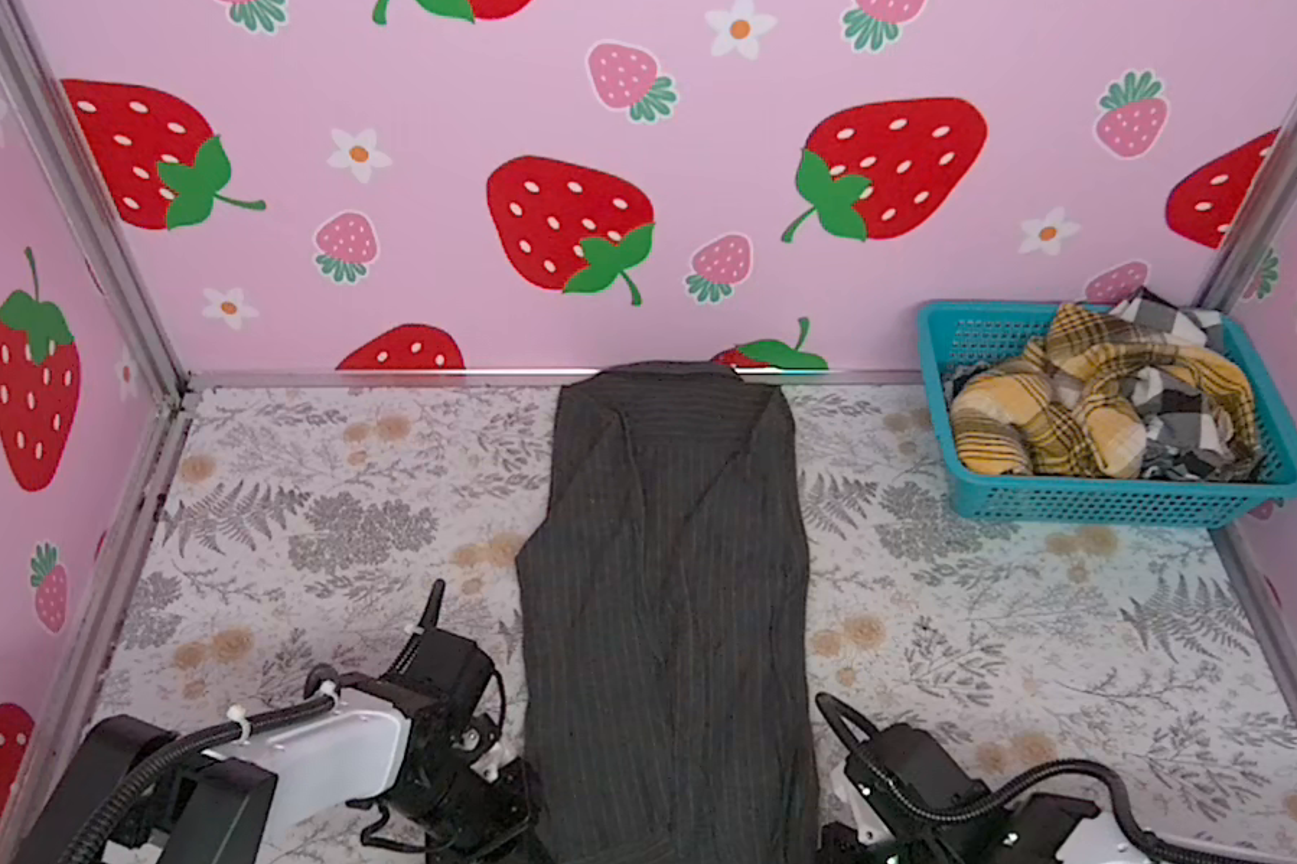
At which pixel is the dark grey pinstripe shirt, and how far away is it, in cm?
(658, 569), 105.5 cm
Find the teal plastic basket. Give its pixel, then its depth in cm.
(1280, 475), 104.2 cm
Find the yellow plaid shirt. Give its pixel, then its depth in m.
(1144, 382), 1.075 m
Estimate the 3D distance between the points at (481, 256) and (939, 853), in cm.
76.5
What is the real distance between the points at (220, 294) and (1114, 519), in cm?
99.3
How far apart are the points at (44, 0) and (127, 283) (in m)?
0.298
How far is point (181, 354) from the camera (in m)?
1.246
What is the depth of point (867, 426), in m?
1.200
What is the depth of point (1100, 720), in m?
0.962
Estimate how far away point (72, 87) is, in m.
0.980
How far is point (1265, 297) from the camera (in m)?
1.113
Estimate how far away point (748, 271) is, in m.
1.164
